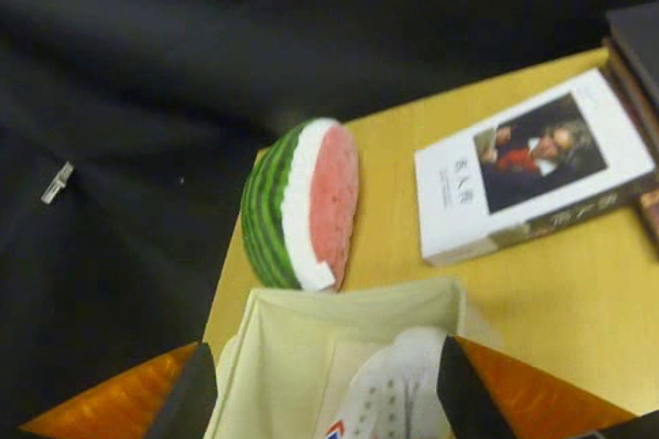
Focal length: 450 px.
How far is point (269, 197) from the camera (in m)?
0.551
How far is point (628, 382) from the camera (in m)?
0.297
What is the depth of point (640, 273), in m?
0.354
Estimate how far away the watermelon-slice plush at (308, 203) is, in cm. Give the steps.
Real span ≈ 14.5 cm
Opposite edges: (244, 196), (355, 209)
Apparent span = √((355 - 244)² + (209 - 196)²) = 112 px
Depth = focal length · real span / apparent span = 450 · 14.5 / 112 = 58.3 cm
